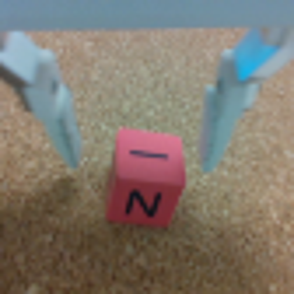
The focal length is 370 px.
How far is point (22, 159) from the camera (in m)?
0.209
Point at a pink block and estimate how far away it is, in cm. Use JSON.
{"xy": [148, 183], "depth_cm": 17.1}
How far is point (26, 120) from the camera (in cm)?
23.1
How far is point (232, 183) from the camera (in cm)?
23.1
